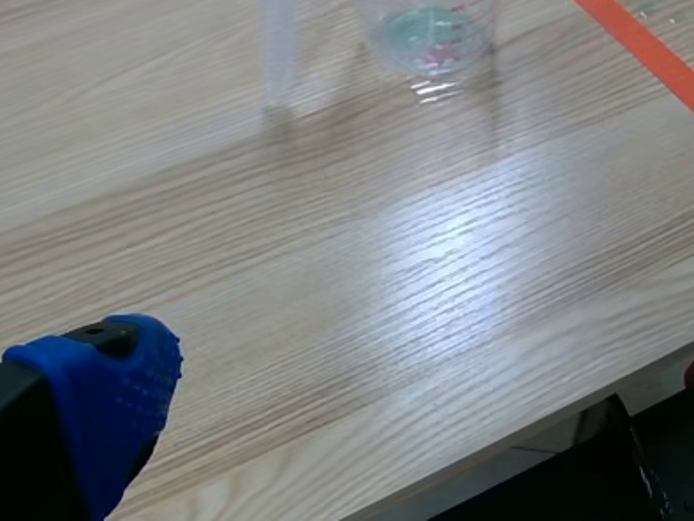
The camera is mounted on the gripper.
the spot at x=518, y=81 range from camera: 37 cm.
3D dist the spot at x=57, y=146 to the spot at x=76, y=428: 32 cm.
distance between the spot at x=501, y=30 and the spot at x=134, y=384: 35 cm.
